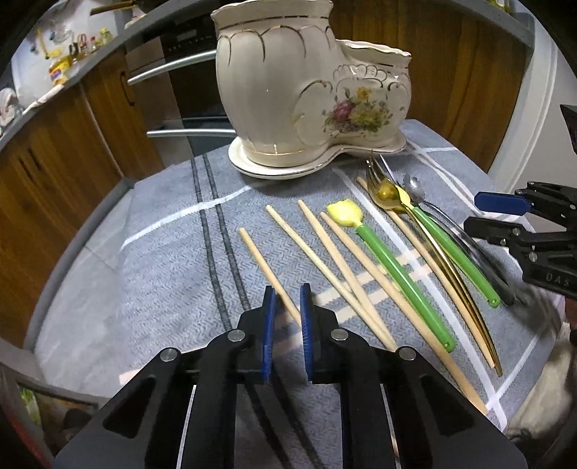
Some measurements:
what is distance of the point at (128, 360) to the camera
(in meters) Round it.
~0.10 meters
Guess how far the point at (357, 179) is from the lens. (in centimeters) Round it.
~19 centimeters
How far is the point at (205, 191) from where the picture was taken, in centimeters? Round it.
~19 centimeters
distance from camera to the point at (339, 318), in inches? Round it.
~5 inches
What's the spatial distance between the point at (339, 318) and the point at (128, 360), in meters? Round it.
~0.14 meters
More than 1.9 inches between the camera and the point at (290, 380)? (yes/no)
yes
